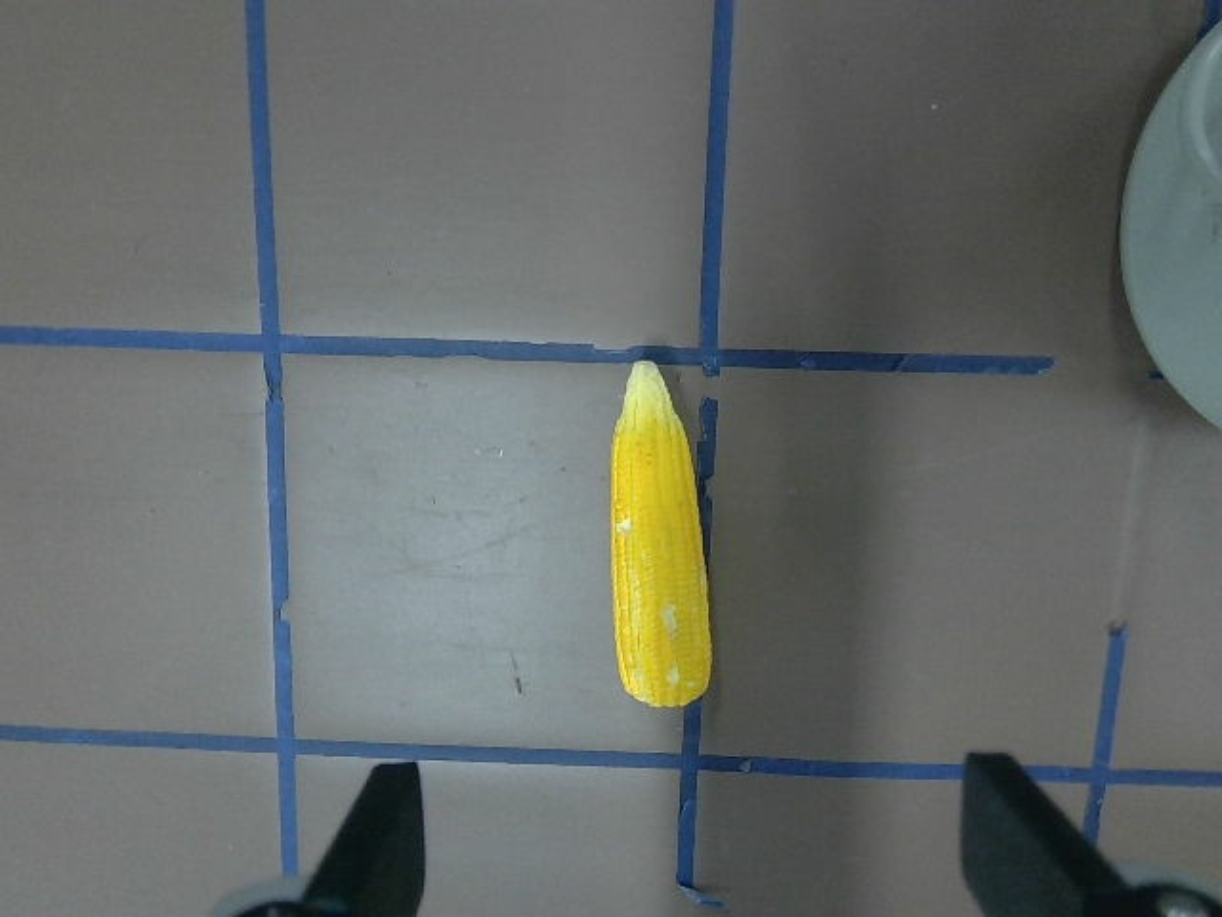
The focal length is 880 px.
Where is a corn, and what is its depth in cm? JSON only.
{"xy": [659, 587], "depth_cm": 45.1}
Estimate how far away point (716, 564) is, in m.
0.501
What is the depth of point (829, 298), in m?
0.471
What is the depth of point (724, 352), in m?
0.478
